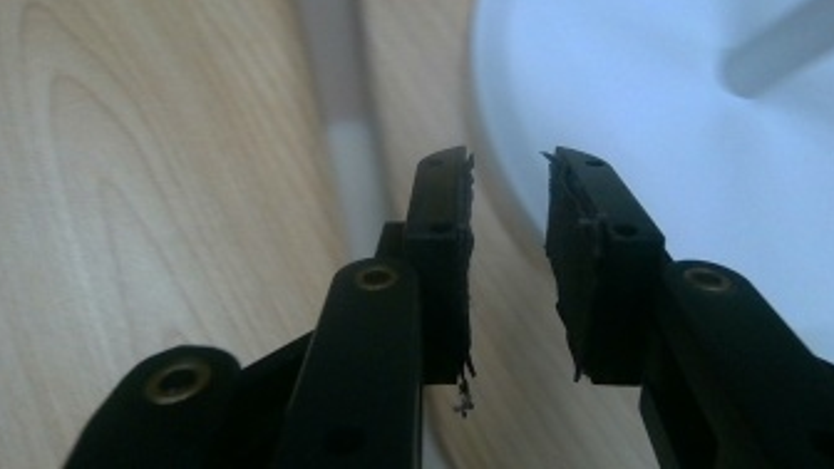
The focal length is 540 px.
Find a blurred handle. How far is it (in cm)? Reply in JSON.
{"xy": [328, 23], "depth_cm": 20.0}
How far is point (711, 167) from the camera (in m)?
0.195
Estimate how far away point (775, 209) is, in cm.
19.4
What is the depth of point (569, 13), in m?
0.205
